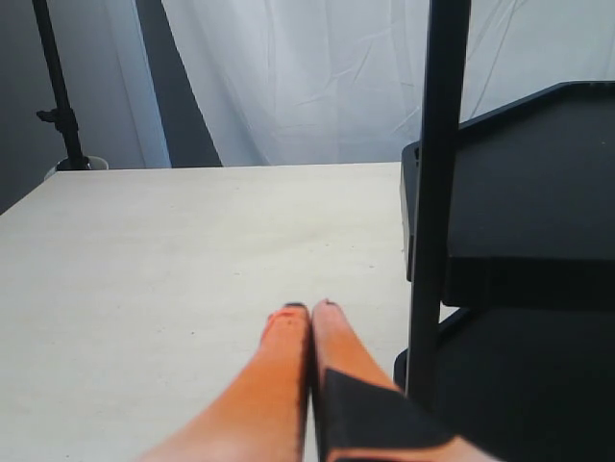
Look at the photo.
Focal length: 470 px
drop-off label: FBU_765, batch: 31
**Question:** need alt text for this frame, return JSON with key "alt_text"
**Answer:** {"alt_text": "Wrist camera view of orange and black gripper fingers over a pale tabletop, with a black post and black structure on the right"}

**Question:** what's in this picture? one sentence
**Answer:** A gripper's fingers reach over a mostly bare, light-coloured table, with a black upright and black structure to the right and pale sheeting behind.

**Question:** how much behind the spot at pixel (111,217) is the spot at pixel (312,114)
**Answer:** 18.2 cm

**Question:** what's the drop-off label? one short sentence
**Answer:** The drop-off label is FBU_765.

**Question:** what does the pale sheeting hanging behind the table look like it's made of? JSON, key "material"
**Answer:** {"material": "plastic"}

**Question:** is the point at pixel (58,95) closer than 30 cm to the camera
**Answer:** no

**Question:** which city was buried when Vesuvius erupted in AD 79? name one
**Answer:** Pompeii

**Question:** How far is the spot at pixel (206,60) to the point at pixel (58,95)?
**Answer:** 23.3 cm

